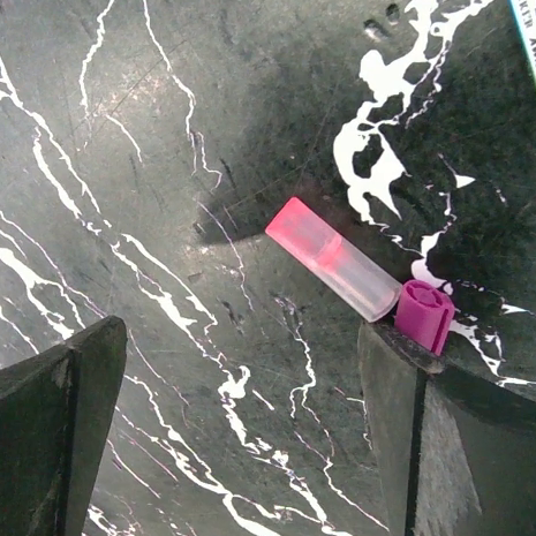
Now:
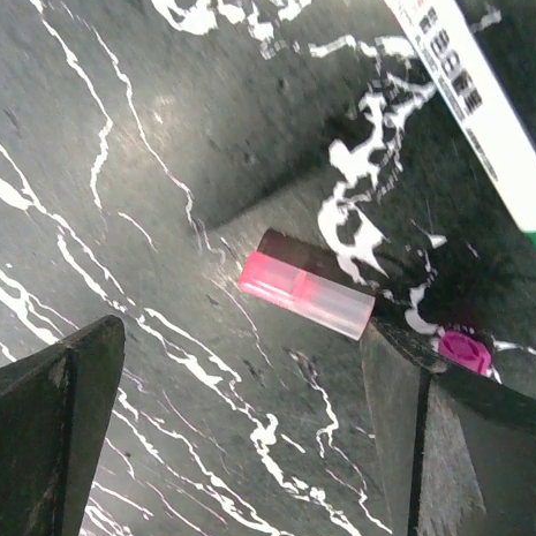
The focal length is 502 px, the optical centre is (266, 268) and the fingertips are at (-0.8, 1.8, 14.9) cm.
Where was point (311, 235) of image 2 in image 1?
[324, 162]
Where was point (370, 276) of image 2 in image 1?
[382, 216]
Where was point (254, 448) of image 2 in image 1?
[220, 403]
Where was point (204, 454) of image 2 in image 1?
[164, 404]
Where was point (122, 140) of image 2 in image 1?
[123, 25]
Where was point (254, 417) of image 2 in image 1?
[225, 368]
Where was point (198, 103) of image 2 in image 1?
out of view
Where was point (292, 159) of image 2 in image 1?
[316, 67]
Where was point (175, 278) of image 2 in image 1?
[161, 200]
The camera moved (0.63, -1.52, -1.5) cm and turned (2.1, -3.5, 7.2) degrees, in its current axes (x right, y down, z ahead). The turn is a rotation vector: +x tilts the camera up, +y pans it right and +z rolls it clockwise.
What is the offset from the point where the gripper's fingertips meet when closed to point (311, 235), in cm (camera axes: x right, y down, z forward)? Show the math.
In image 1: (324, 162)
Lens distortion: small
Without the rotation = (324, 162) rotated by (-2.1, 3.5, -7.2) degrees = (342, 172)
Parallax in y = 172 - 235 = -63 px
Pixels from centre = 172 - 268 = -96 px
Depth = (focal length · move down - pixels from centre · move ahead) / parallax = (502 · (-1.52) - (-96) · (-1.5)) / (-63) = (-763.04 - 144) / (-63) = -907.04 / (-63) = 14.4 cm
Right of the camera = (x - centre x) · depth / focal length = (311 - 266) · 14.4 / 502 = 1.3 cm
Down from the camera = (y - centre y) · depth / focal length = (235 - 268) · 14.4 / 502 = -0.9 cm
Offset = (right, down, depth) - fingertips = (1.3, -0.9, 14.4) - (-0.8, 1.8, 14.9) = (2.1, -2.7, -0.5) cm
Would the fingertips close on that exact spot? no
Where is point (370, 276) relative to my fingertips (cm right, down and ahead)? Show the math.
In image 1: (382, 216)
Lens distortion: small
Without the rotation = (382, 216) rotated by (-2.1, 3.5, -7.2) degrees = (408, 218)
Parallax in y = 218 - 276 = -58 px
Pixels from centre = 218 - 268 = -50 px
Depth = (focal length · move down - pixels from centre · move ahead) / parallax = (502 · (-1.52) - (-50) · (-1.5)) / (-58) = (-763.04 - 75) / (-58) = -838.04 / (-58) = 14.4 cm
Right of the camera = (x - centre x) · depth / focal length = (370 - 266) · 14.4 / 502 = 3.0 cm
Down from the camera = (y - centre y) · depth / focal length = (276 - 268) · 14.4 / 502 = 0.2 cm
Offset = (right, down, depth) - fingertips = (3.0, 0.2, 14.4) - (-0.8, 1.8, 14.9) = (3.8, -1.6, -0.5) cm
Would the fingertips close on that exact spot? maybe
